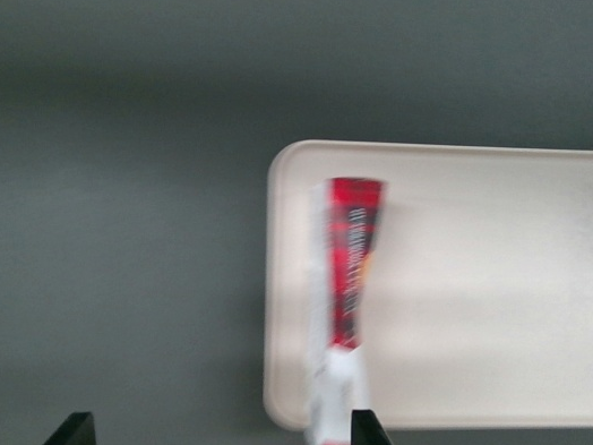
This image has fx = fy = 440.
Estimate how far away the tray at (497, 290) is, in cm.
41.3
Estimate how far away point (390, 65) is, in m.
0.391
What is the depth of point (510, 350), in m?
0.418
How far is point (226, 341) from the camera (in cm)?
40.5
